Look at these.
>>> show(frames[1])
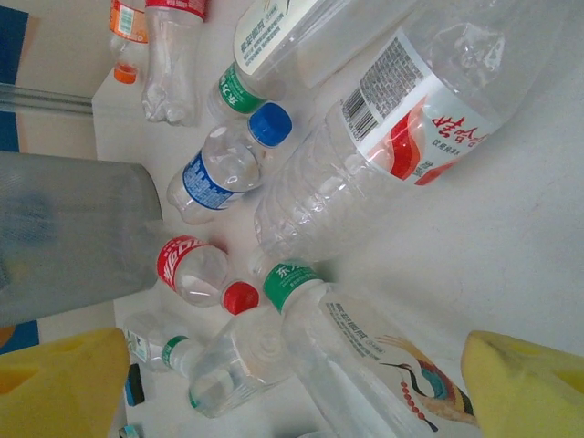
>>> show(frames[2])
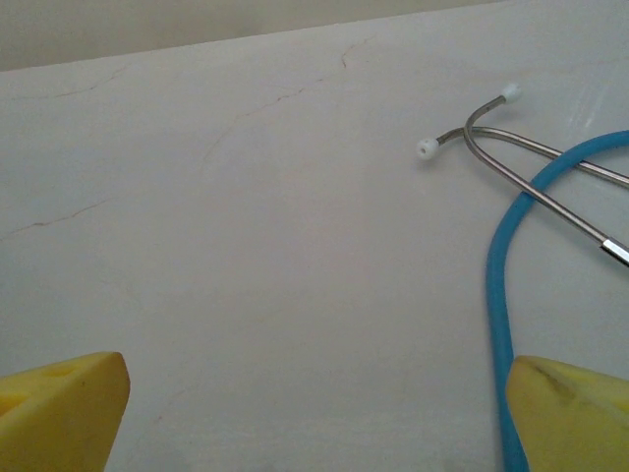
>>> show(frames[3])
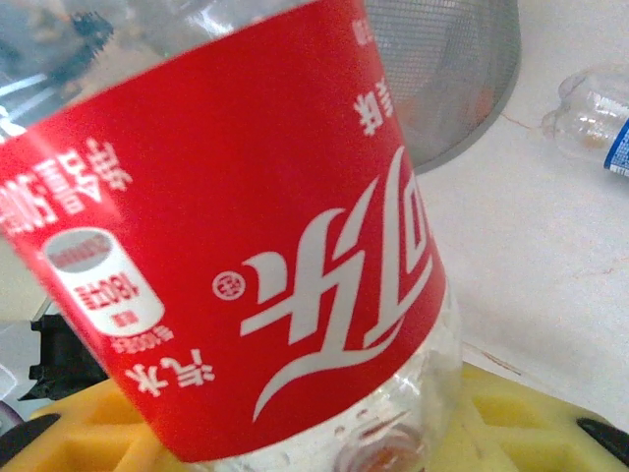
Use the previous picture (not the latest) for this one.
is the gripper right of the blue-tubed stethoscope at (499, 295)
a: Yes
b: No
b
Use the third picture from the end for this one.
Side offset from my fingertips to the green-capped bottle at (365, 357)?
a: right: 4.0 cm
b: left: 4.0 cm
a
